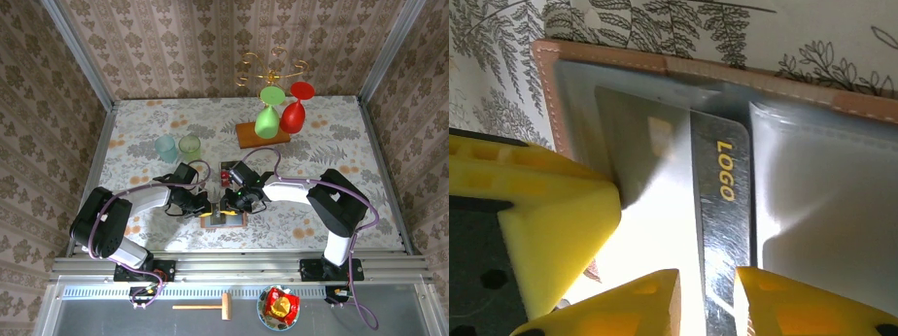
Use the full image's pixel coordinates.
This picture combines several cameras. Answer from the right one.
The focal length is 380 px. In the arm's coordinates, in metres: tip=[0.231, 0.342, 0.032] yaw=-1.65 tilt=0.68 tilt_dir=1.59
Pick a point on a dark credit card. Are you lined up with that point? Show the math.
Dark credit card: at (721, 239)
Where the gripper would land, going straight down: (732, 260)
Offset right in the image ≈ -0.003 m
Offset up in the image ≈ 0.006 m
Image right, in the arm's axes = (cos(yaw), sin(yaw)) = (cos(-1.65), sin(-1.65)) = (-0.079, -0.997)
Image up, in the arm's axes = (-sin(yaw), cos(yaw)) = (0.997, -0.079)
Move = offset right × image right + offset up × image up = -0.003 × (-0.079, -0.997) + 0.006 × (0.997, -0.079) = (0.006, 0.003) m
Goal = tip + move = (0.231, 0.342) + (0.006, 0.003) = (0.237, 0.345) m
Distance to move = √(0.006² + 0.003²) = 0.007 m
Lined up (within 0.02 m)? 0.007 < 0.02, so yes
